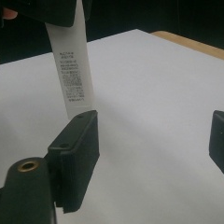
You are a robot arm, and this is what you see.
Looking at this photo, is pixel 122,192 or the tube at pixel 73,70 farther from where the picture was taken? Answer: pixel 122,192
Is it pixel 26,93 or pixel 142,18 that's closer to the camera? Answer: pixel 26,93
From the camera, how far is pixel 107,77? In centimetres, please. Answer: 36.3 centimetres
Of pixel 214,39 and pixel 138,48, which is a longer way from the camera? Answer: pixel 214,39
Work out how far pixel 183,112 is from the camera's viewpoint. In centimetres, please. Answer: 27.2 centimetres
